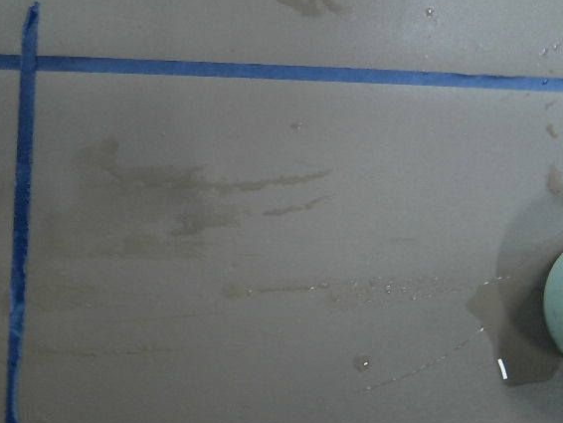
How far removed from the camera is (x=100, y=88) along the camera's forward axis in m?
0.308

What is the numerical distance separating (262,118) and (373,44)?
0.310ft

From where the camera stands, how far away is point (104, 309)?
0.302 meters

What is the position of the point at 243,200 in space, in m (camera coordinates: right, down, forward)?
(-0.026, -0.007, 0.313)

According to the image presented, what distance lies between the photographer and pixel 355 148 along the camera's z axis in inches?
12.64

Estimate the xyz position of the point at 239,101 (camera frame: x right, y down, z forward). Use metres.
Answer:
(-0.029, -0.075, 0.315)

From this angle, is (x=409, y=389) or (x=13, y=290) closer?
(x=13, y=290)

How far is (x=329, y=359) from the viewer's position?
1.031 feet

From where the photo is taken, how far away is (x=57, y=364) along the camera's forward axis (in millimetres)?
298

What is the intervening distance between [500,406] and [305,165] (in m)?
0.217

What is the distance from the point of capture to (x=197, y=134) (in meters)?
0.312

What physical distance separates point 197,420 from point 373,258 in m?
0.160

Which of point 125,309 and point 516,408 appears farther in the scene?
point 516,408

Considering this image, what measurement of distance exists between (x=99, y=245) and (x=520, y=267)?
0.290 m

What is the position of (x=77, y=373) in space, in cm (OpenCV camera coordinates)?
(-13.3, 10.6, 29.9)

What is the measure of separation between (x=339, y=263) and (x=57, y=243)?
0.188 meters

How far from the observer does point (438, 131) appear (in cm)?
32.7

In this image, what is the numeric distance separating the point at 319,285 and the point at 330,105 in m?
0.124

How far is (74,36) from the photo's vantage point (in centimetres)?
30.7

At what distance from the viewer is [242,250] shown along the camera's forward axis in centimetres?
31.2
